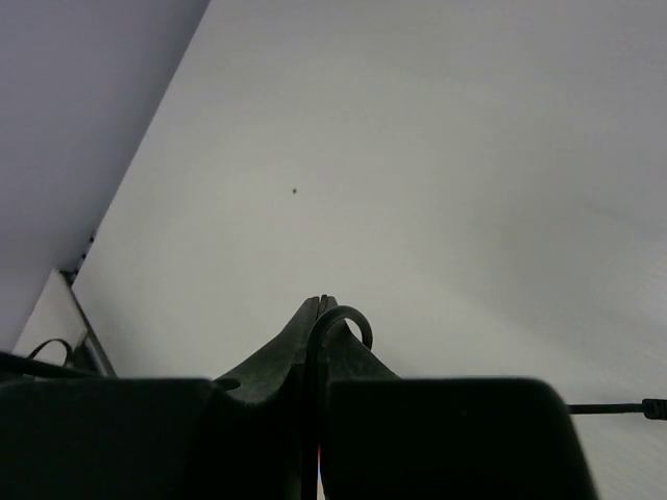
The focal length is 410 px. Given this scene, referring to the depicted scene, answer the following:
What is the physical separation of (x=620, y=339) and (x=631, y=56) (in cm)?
16.4

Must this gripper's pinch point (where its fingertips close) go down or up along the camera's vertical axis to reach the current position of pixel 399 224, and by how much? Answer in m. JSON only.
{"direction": "up", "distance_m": 0.040}

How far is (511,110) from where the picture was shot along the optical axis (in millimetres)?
274

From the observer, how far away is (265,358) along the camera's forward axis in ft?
0.293

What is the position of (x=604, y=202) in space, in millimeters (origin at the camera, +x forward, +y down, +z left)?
(229, -28, -151)

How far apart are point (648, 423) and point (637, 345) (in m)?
0.037

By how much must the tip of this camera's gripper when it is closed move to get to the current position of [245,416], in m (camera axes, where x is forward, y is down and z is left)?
(-0.107, -0.002, 0.004)

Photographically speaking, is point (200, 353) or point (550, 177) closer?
point (550, 177)

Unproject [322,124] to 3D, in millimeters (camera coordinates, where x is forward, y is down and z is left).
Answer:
(378, -118, 12)

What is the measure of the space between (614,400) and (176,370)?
1.225ft

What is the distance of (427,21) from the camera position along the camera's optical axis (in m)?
0.335

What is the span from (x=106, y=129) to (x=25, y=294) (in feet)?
0.980

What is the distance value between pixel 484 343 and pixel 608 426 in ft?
0.238

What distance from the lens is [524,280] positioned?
0.801 ft

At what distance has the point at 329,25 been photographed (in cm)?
40.6

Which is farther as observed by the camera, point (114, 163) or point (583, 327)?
point (114, 163)

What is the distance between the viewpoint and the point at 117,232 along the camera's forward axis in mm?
573

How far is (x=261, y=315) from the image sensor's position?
366 mm

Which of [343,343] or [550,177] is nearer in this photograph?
[343,343]

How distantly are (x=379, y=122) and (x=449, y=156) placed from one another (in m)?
0.075

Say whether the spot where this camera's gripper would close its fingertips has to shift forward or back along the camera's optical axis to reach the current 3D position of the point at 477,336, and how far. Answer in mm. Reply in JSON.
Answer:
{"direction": "forward", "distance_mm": 103}

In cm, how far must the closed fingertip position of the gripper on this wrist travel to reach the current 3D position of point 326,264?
18.7

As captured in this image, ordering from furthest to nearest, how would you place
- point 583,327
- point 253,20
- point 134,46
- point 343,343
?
point 134,46 → point 253,20 → point 583,327 → point 343,343

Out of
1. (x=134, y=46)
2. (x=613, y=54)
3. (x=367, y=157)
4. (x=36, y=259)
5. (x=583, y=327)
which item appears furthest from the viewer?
(x=36, y=259)

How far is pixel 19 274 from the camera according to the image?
0.636 meters

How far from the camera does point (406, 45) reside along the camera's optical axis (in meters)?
0.341

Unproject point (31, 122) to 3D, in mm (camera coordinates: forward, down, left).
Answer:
(557, -179, 416)
